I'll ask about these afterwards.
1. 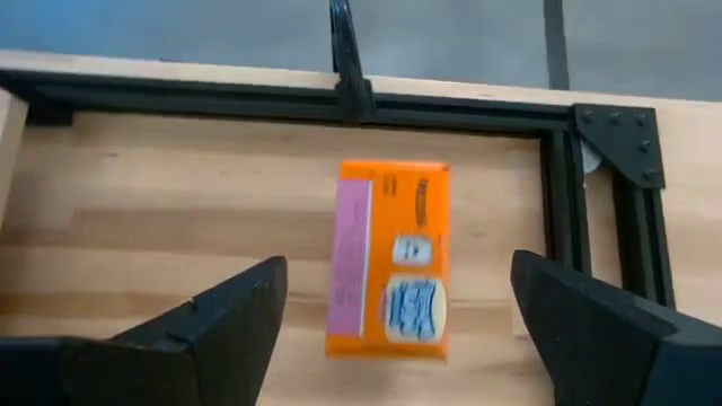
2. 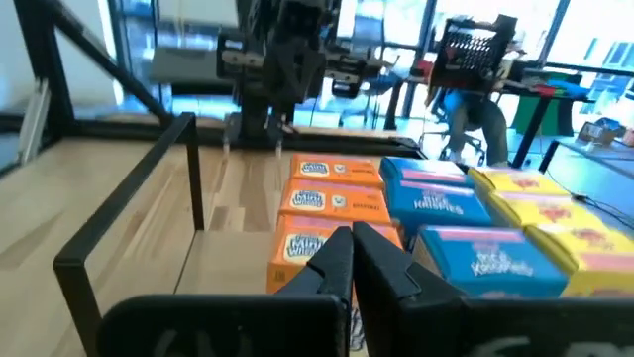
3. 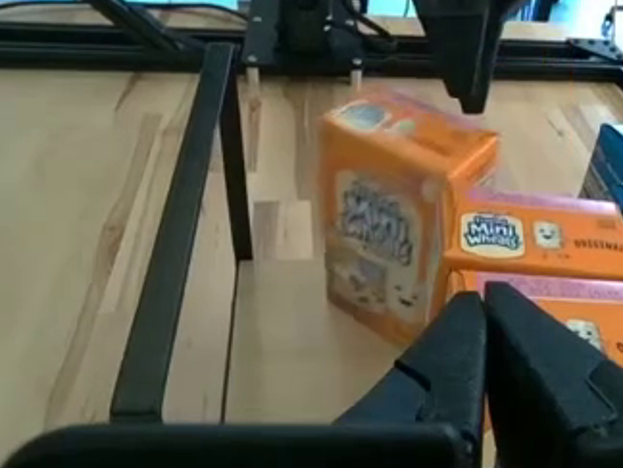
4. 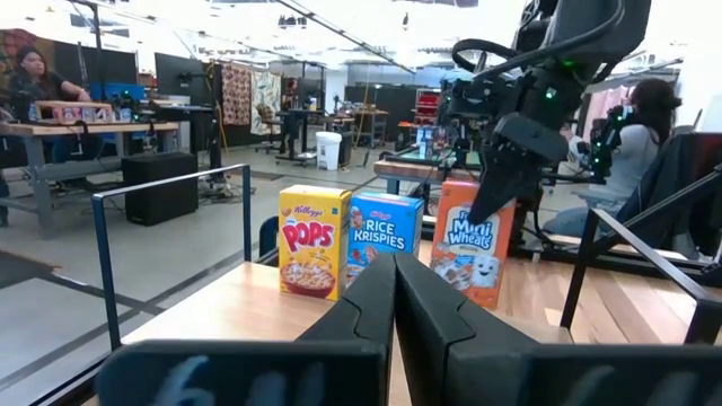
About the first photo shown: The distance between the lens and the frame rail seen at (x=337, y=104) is 25.5 centimeters.
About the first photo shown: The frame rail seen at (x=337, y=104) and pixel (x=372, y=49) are 7.5 centimeters apart.
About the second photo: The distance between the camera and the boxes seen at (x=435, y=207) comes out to 22.2 centimeters.
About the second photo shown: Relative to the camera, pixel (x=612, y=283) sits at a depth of 18.8 centimeters.
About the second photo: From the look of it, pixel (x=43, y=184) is 47.7 centimeters from the camera.
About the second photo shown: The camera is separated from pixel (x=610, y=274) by 18.5 centimeters.
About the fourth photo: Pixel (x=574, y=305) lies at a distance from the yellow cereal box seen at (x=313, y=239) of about 30.9 centimeters.
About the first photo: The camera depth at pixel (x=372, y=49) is 29.7 centimeters.
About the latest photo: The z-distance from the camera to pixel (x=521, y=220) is 71.4 centimeters.
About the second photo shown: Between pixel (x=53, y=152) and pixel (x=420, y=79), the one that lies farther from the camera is pixel (x=420, y=79).
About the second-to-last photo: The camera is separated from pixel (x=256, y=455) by 3.8 centimeters.
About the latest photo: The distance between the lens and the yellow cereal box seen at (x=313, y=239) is 40.0 centimeters.
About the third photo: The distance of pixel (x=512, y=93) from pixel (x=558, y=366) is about 64.2 centimeters.
